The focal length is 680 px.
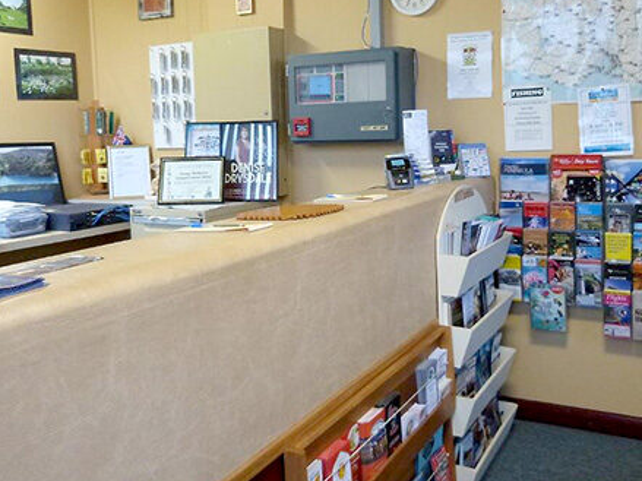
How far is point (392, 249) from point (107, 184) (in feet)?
8.72

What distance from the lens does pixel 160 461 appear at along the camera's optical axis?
3.79ft

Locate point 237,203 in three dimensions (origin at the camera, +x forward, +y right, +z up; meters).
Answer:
(3.33, -0.40, 0.18)

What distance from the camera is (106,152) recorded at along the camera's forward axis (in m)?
4.08

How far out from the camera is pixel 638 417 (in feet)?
9.32

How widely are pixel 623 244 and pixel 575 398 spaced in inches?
29.0

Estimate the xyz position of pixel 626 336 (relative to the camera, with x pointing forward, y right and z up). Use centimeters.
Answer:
(279, 129, -41)

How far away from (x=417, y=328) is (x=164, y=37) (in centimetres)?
261

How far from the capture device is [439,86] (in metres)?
3.10

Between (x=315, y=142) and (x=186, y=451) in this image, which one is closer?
(x=186, y=451)

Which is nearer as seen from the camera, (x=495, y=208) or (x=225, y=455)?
(x=225, y=455)

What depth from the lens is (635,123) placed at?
2681 mm

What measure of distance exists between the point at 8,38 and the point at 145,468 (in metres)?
3.32

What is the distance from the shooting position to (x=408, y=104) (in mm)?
3095

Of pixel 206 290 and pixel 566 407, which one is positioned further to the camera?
pixel 566 407

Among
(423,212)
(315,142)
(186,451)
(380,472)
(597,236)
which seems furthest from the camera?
(315,142)

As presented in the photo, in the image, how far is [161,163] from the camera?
350 cm

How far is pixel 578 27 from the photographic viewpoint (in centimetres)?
275

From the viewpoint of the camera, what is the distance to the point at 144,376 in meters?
1.12

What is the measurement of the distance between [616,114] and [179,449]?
7.47 feet

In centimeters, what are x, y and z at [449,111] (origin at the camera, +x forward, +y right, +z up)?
(309, 60, 60)

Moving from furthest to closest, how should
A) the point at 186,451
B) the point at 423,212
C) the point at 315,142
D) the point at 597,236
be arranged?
1. the point at 315,142
2. the point at 597,236
3. the point at 423,212
4. the point at 186,451

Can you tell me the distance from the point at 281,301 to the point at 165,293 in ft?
1.16
